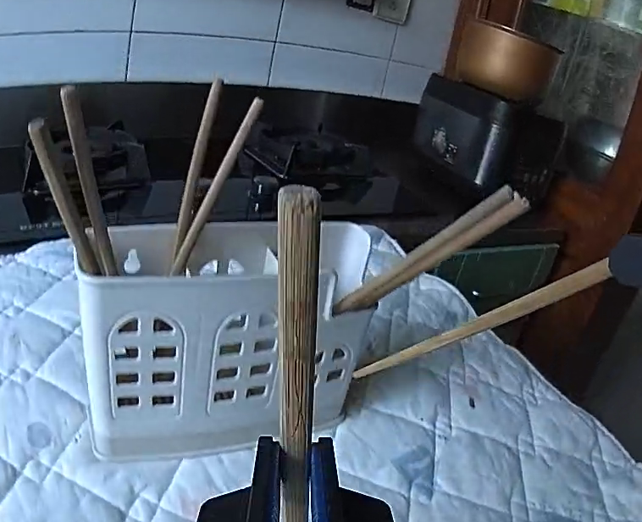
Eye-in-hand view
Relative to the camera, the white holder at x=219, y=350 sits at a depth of 30.1 centimeters.
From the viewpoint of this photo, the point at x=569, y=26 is 110.8 centimeters away.
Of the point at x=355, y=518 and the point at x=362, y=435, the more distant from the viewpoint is the point at x=362, y=435.
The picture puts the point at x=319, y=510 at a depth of 9.1 centimeters.
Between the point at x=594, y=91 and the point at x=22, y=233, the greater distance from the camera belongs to the point at x=594, y=91.
